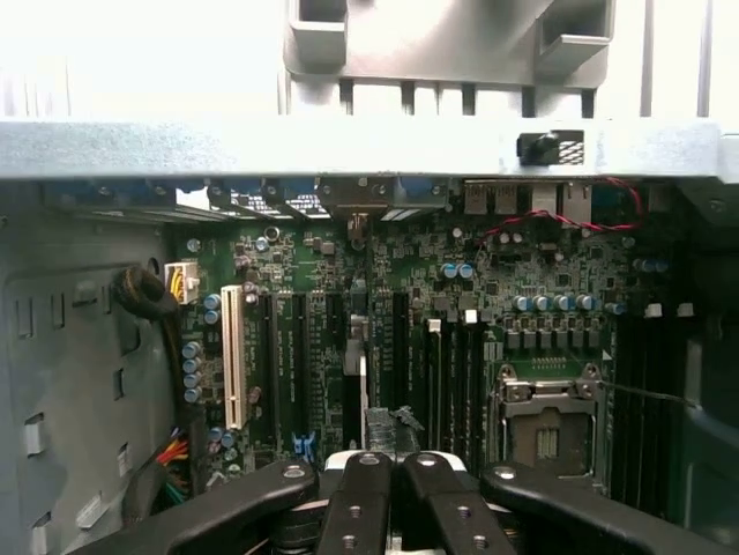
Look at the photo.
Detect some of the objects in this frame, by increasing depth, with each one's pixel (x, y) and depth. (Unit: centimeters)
- gray plastic panel: [71, 401], 18.4 cm
- black cable bundle: [137, 290], 21.6 cm
- black cable bundle: [144, 486], 22.5 cm
- green computer motherboard: [499, 341], 28.8 cm
- gray plastic panel: [500, 42], 29.0 cm

